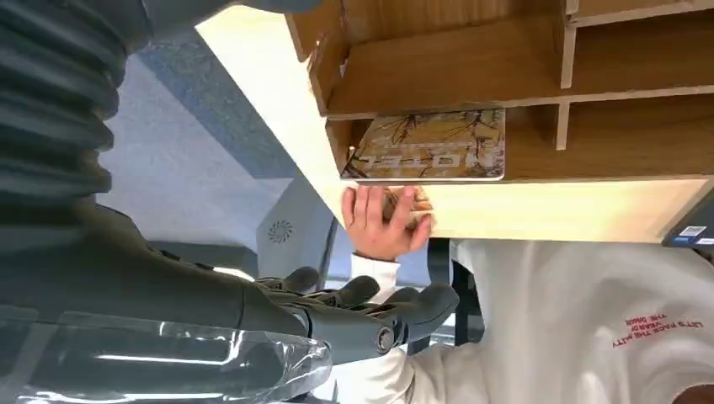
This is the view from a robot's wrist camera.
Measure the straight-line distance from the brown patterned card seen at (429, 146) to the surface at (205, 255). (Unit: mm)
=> 2972 millimeters
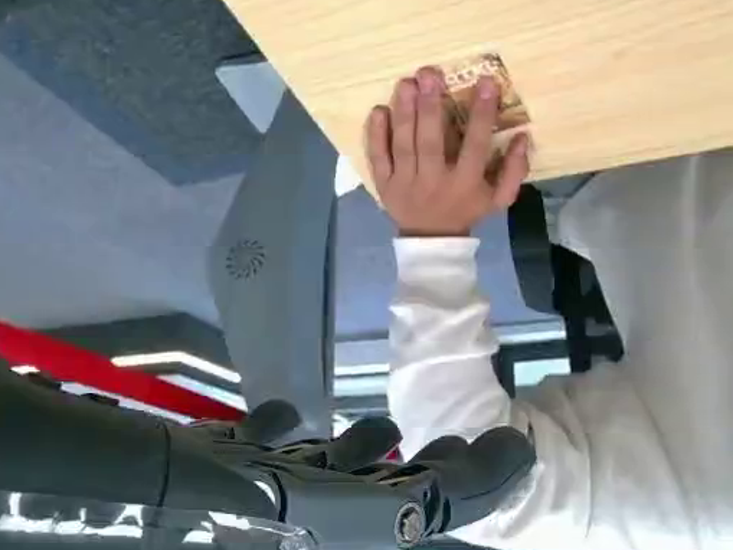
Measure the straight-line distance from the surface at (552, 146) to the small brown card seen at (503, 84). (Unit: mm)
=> 93 millimeters
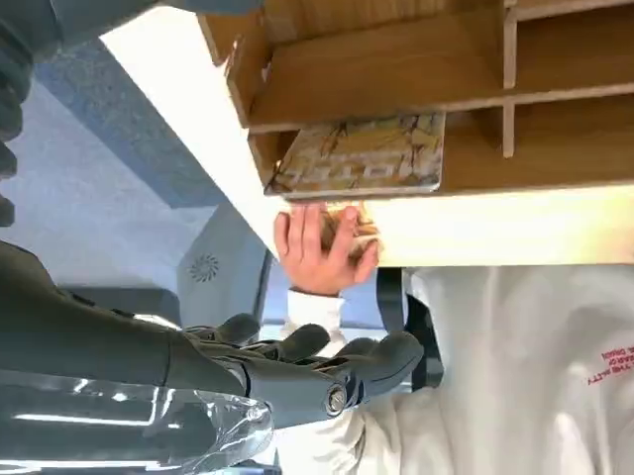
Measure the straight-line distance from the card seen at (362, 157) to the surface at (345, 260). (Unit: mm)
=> 374 millimeters
